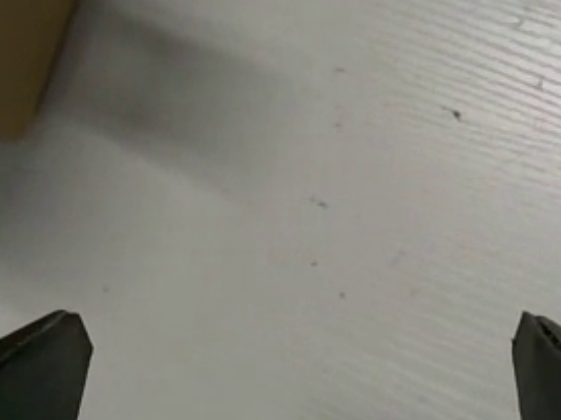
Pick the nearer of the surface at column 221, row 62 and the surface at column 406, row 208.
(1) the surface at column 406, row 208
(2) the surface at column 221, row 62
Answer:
(1) the surface at column 406, row 208
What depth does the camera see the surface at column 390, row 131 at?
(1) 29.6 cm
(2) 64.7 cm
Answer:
(1) 29.6 cm
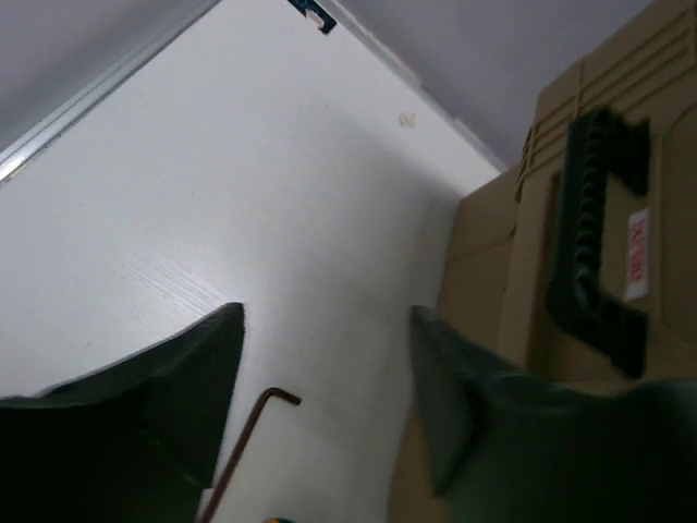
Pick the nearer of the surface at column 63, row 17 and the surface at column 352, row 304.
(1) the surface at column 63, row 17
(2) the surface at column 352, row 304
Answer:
(1) the surface at column 63, row 17
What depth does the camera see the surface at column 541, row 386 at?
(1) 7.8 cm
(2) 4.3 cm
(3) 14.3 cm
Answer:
(1) 7.8 cm
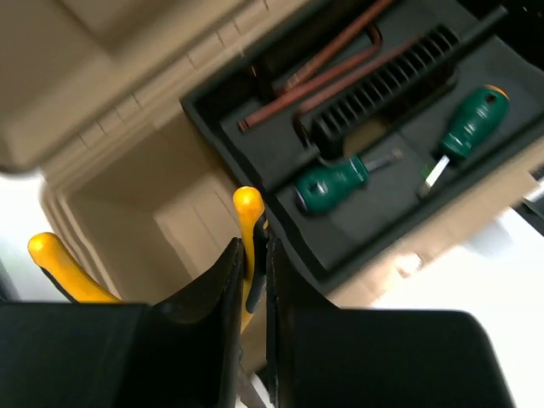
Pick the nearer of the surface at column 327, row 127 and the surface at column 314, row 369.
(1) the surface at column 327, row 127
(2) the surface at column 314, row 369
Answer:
(2) the surface at column 314, row 369
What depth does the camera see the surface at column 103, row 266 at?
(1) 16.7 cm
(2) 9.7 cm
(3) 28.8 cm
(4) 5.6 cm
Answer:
(3) 28.8 cm
